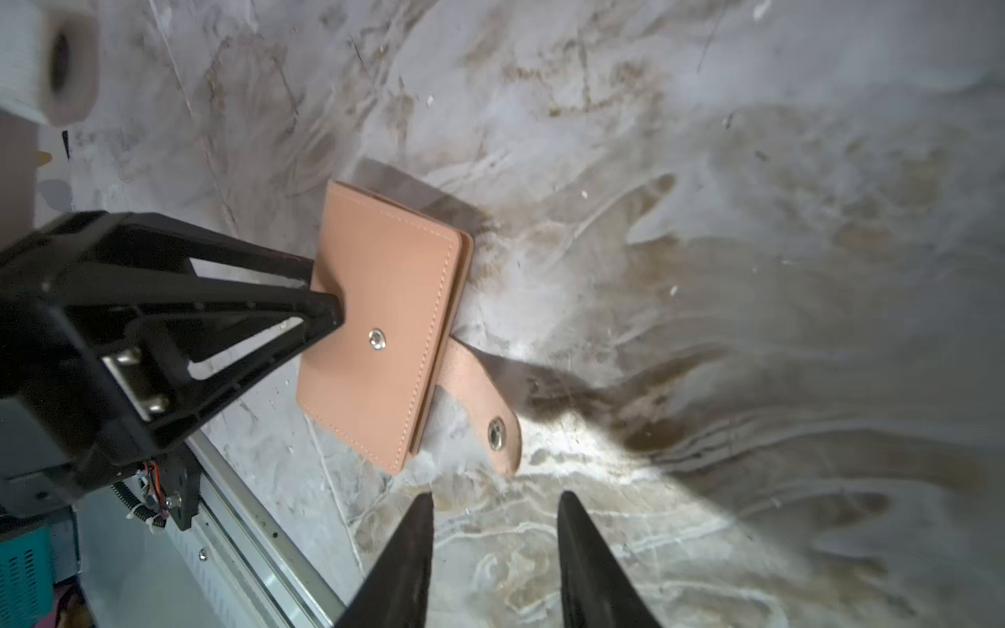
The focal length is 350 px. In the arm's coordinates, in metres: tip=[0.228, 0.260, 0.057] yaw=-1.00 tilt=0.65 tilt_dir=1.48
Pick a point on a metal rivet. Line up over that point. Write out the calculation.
Metal rivet: at (497, 430)
Where the gripper would land: (556, 450)
Error right in the image ≈ -0.018 m
Error up in the image ≈ 0.008 m
Image right, in the arm's axes = (cos(yaw), sin(yaw)) = (cos(-1.00), sin(-1.00)) = (0.540, -0.841)
Image up, in the arm's axes = (-sin(yaw), cos(yaw)) = (0.841, 0.540)
Move = error right · image right + error up · image up = -0.018 · (0.540, -0.841) + 0.008 · (0.841, 0.540) = (-0.003, 0.019) m
New position = tip + move = (0.228, 0.260) + (-0.003, 0.019) = (0.225, 0.279) m
Length of the move = √((-0.003)² + 0.019²) = 0.019 m
Already lined up (within 0.02 m)? 0.019 < 0.02, so yes
